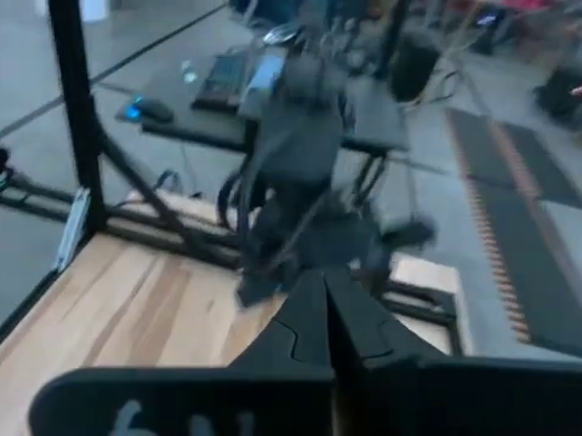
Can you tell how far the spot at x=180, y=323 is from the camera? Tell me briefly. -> Depth: 0.67 metres.
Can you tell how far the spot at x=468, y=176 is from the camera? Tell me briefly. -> Depth: 3.21 metres.
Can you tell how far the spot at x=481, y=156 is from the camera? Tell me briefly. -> Depth: 3.54 metres.
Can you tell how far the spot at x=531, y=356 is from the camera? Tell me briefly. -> Depth: 1.88 metres.
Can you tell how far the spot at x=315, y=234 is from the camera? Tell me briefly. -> Depth: 0.34 metres.
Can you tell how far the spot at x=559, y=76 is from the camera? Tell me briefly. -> Depth: 4.76 metres.
